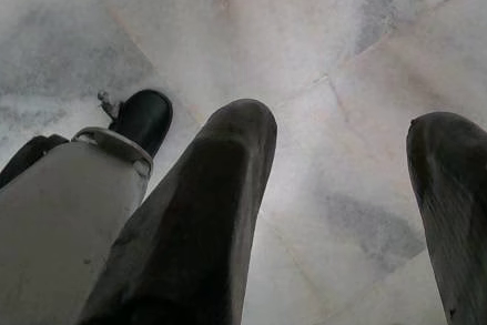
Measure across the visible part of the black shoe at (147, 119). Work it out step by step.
True span ≈ 7.4 cm
Endpoints: (120, 106), (168, 130)
Span in the image = √((168 − 120)² + (130 − 106)²) = 54 px
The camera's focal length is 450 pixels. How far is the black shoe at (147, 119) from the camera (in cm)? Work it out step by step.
Distance from the camera = focal length × true span ÷ span in the image = 450 × 7.4 ÷ 54 = 61.7 cm
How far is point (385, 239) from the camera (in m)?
0.75
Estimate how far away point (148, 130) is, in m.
0.62
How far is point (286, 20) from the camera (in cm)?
65.8
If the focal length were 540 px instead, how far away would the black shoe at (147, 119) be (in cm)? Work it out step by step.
Distance from the camera = focal length × true span ÷ span in the image = 540 × 7.4 ÷ 54 = 74.0 cm
